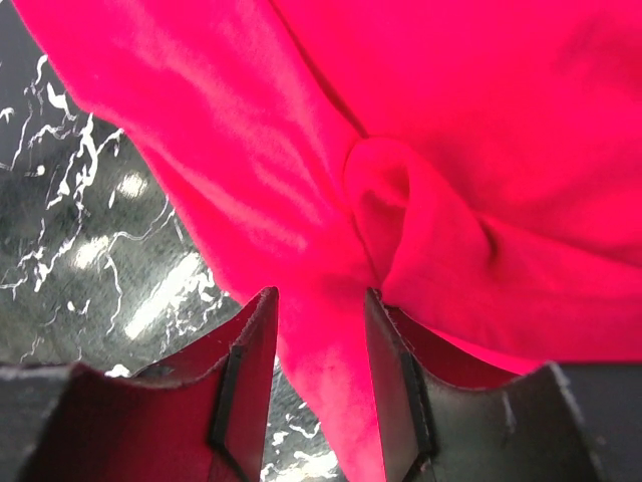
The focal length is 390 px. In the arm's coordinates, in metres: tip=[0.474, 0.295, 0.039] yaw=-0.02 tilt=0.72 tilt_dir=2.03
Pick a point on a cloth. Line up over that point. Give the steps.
Cloth: at (319, 296)
Spot straight below the gripper: (333, 284)
Error right in the picture ≈ -0.006 m
Error up in the picture ≈ -0.006 m
Picture right, in the arm's axes = (cos(yaw), sin(yaw)) = (cos(-0.02), sin(-0.02)) = (1.000, -0.020)
Picture up, in the arm's axes = (-sin(yaw), cos(yaw)) = (0.020, 1.000)
Move = error right × picture right + error up × picture up = -0.006 × (1.000, -0.020) + (-0.006) × (0.020, 1.000) = (-0.006, -0.006) m
Goal = tip + move = (0.474, 0.295) + (-0.006, -0.006) = (0.468, 0.289) m
Distance to move = √((-0.006)² + (-0.006)²) = 0.008 m
Lined up before the move (within 0.02 m)? 0.008 < 0.02, so yes
